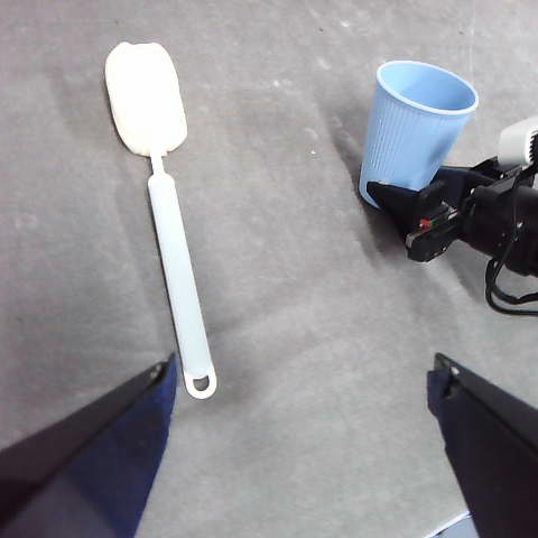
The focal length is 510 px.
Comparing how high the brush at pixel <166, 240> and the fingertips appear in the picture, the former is higher.
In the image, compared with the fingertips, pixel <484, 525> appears lower.
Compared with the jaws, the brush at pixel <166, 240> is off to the left.
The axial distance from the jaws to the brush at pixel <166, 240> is 0.23 m.
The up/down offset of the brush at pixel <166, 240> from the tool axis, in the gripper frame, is 0.03 m down.
